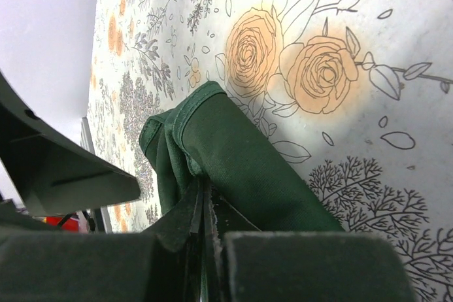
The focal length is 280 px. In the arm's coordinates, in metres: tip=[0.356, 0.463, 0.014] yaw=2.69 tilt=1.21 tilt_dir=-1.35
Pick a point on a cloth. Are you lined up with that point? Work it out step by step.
Cloth: pixel (202, 140)
Spot straight below the gripper: (204, 183)
Error right in the image ≈ 0.027 m
Error up in the image ≈ 0.023 m
Image right, in the arm's axes = (cos(yaw), sin(yaw)) = (cos(2.69), sin(2.69)) = (-0.900, 0.436)
Image up, in the arm's axes = (-sin(yaw), cos(yaw)) = (-0.436, -0.900)
Move = error right * image right + error up * image up = 0.027 * (-0.900, 0.436) + 0.023 * (-0.436, -0.900) = (-0.034, -0.009) m
New position = tip + move = (0.356, 0.463) + (-0.034, -0.009) = (0.322, 0.454) m
Length of the move = sqrt((-0.034)^2 + (-0.009)^2) = 0.035 m
Lined up (within 0.02 m)? 0.035 >= 0.02, so no
